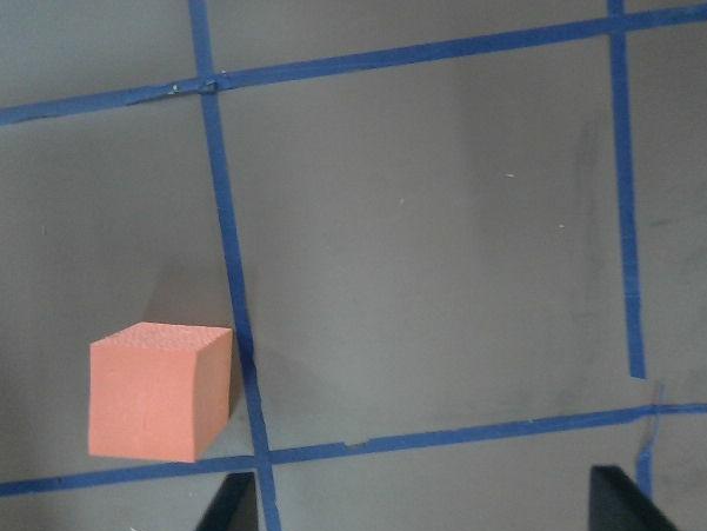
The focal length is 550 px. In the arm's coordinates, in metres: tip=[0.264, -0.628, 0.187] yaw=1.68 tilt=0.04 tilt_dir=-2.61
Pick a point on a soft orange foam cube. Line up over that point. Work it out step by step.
Soft orange foam cube: pixel (160, 376)
Spot straight below the gripper: (405, 357)
Error right in the image ≈ -0.129 m
Error up in the image ≈ 0.004 m
Image right, in the arm's axes = (cos(yaw), sin(yaw)) = (cos(1.68), sin(1.68)) = (-0.109, 0.994)
Image up, in the arm's axes = (-sin(yaw), cos(yaw)) = (-0.994, -0.109)
Move = error right * image right + error up * image up = -0.129 * (-0.109, 0.994) + 0.004 * (-0.994, -0.109) = (0.010, -0.129) m
Goal = tip + move = (0.264, -0.628) + (0.010, -0.129) = (0.274, -0.757) m
Length of the move = sqrt(0.010^2 + (-0.129)^2) = 0.129 m
Already lined up (within 0.02 m)? 0.129 >= 0.02, so no
